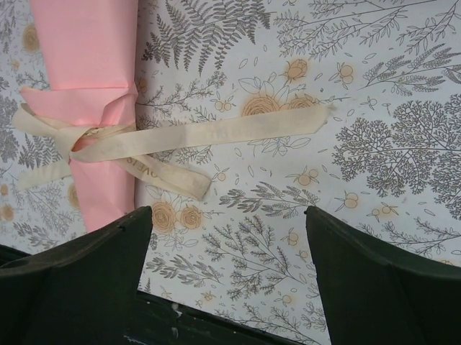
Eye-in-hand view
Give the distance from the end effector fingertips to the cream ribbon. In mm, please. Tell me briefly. The straight-line distance between the gripper tips and the cream ribbon is 196 mm.
